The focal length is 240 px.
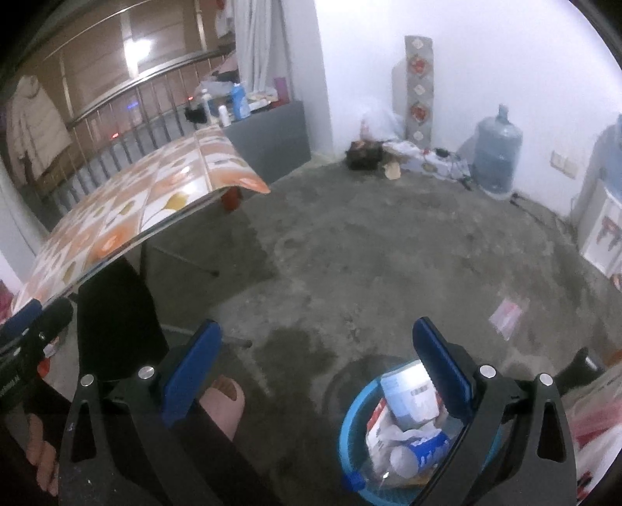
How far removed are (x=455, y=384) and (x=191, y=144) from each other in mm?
544

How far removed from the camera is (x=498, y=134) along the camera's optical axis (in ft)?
2.331

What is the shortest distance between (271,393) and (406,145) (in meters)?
1.248

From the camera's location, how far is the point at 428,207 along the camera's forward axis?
2.840ft

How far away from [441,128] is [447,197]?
535mm

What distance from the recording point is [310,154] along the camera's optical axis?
132.6 cm

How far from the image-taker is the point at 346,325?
560 mm

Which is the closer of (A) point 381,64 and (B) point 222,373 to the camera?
(B) point 222,373

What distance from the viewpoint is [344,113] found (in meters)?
1.155

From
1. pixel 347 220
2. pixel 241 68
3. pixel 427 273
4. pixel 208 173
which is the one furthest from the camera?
pixel 241 68

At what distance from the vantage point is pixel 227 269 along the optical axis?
29.55 inches

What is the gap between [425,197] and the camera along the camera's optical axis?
2.999 feet

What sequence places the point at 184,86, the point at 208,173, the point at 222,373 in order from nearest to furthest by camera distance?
1. the point at 208,173
2. the point at 222,373
3. the point at 184,86

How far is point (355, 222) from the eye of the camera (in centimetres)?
84.3

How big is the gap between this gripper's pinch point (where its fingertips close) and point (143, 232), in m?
0.182

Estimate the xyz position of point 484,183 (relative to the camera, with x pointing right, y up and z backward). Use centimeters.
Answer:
(78.9, 36.4, -90.6)

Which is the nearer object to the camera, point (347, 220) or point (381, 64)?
point (347, 220)

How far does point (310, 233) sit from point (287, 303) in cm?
29.2

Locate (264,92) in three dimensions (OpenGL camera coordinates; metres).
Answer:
(-0.329, 0.989, -1.138)

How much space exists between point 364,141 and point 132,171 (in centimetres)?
109.7

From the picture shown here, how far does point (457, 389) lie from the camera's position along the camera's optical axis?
0.204ft

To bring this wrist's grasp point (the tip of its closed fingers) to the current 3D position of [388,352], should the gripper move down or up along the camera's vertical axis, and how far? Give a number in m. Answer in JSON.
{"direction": "down", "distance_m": 0.169}

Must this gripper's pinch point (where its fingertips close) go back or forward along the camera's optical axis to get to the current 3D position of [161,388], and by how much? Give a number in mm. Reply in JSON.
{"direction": "back", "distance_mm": 78}

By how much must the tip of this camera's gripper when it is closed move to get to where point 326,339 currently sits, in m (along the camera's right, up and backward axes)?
(0.015, -0.149, -0.409)

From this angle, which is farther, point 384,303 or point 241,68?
point 241,68

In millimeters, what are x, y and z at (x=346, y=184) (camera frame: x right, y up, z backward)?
(125, 349, -1064)

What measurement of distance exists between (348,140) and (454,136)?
0.624 m
